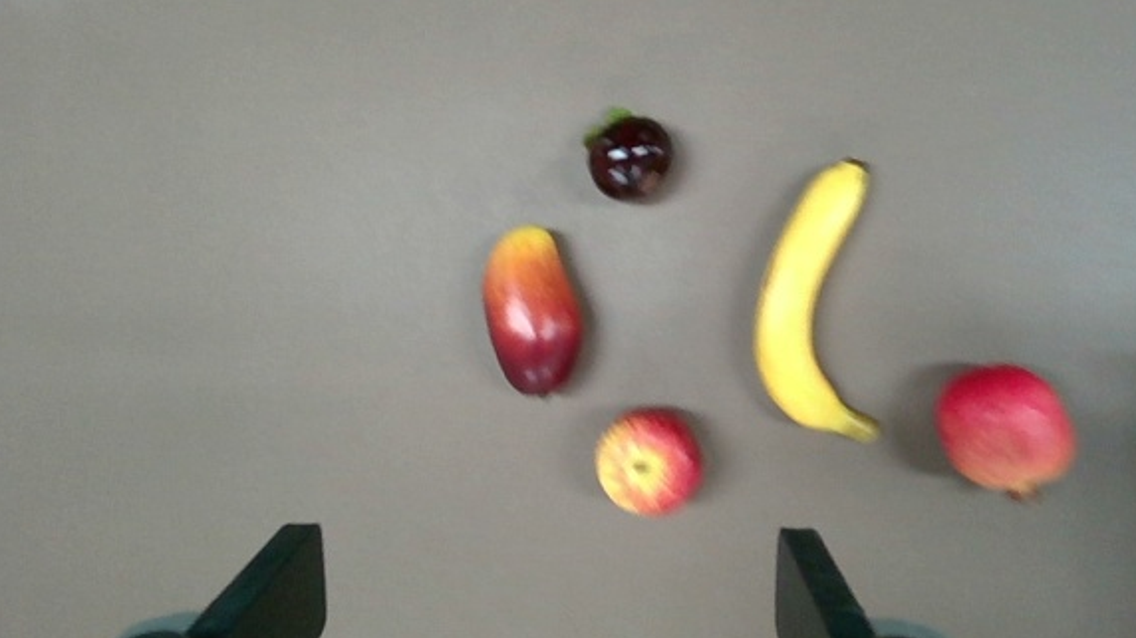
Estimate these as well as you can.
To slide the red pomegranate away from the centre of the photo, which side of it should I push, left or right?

Left.

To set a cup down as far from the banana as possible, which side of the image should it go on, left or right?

Left.

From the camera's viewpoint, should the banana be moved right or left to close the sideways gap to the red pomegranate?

Right.

